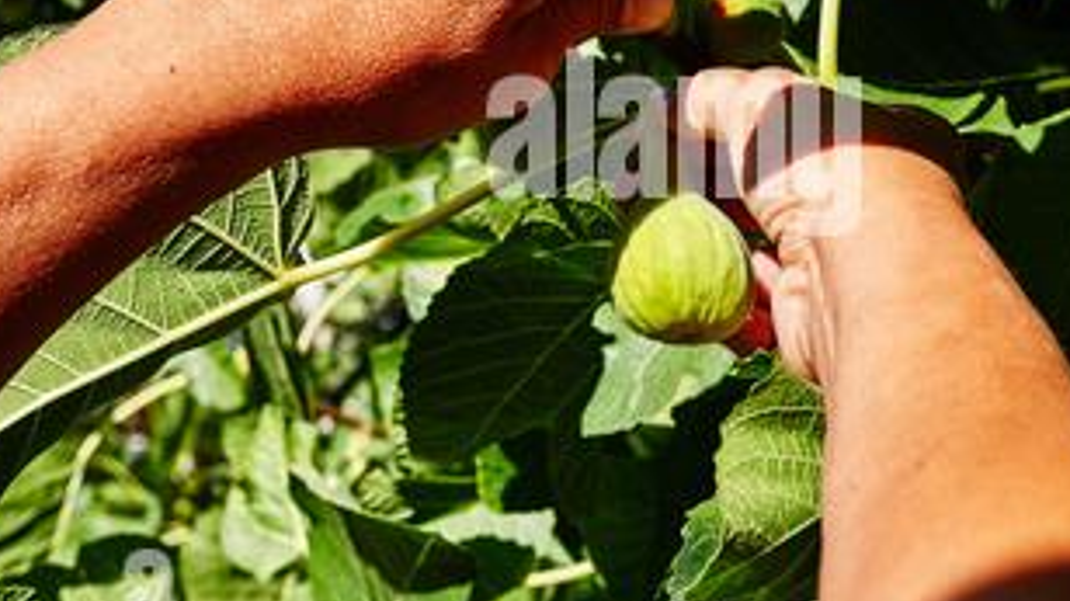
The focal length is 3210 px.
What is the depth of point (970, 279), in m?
0.94
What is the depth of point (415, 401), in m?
1.22
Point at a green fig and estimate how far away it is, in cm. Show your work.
Location: (682, 272)
Edge pixels: (668, 199), (696, 342)
Size in the image = √((696 − 668)² + (342 − 199)²) = 146 px
Real size ≈ 4.6 cm
Depth = focal length × real size ÷ size in the image = 3210 × 4.6 ÷ 146 = 101.1 cm
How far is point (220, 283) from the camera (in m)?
1.19
